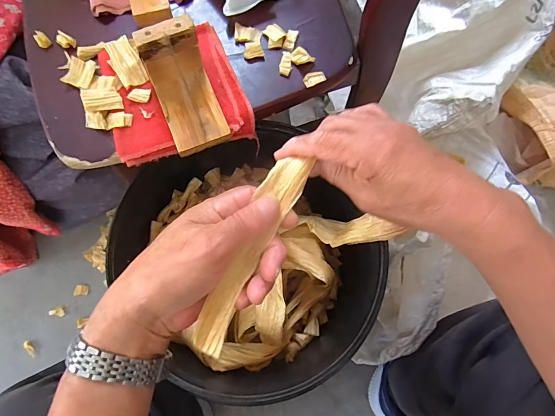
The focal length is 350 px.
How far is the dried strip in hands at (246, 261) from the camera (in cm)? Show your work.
Endpoints: (296, 158), (197, 350)
True span ≈ 16.1 cm
Apparent span = √((296 − 197)² + (350 − 158)²) = 216 px
Depth = focal length × true span ÷ apparent span = 350 × 16.1 ÷ 216 = 26.1 cm
